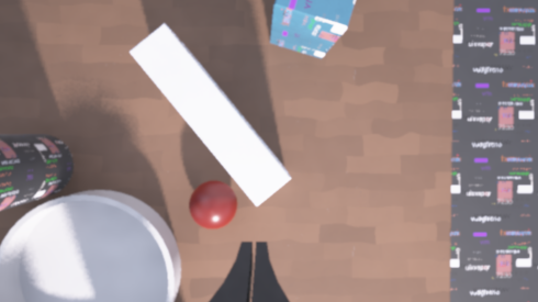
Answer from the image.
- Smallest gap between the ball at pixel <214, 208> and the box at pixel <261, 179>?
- 1.4 cm
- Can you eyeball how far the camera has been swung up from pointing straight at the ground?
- 3°
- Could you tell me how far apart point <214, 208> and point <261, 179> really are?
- 6.0 cm
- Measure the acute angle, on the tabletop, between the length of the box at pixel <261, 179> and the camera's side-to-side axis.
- 51°
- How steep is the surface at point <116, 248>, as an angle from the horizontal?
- 0°
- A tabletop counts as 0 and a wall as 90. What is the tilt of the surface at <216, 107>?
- 0°
